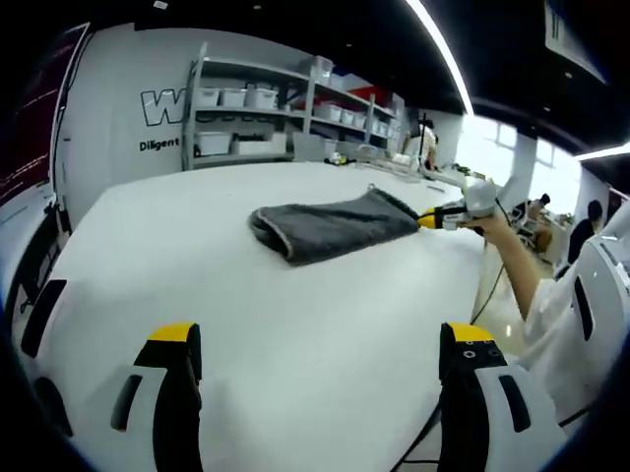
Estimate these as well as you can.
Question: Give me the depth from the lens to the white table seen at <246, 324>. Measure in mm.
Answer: 179

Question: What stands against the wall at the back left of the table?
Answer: It is a metal shelving unit holding bins.

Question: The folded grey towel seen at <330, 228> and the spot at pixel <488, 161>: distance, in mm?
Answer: 6283

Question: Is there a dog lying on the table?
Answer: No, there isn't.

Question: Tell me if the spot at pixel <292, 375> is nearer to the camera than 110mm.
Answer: no

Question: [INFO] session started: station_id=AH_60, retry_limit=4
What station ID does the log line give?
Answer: The log line gives the station ID as AH_60.

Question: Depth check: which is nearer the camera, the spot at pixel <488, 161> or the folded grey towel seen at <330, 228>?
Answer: folded grey towel seen at <330, 228>

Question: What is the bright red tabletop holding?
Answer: The tabletop is white, and it holds a grey cloth.

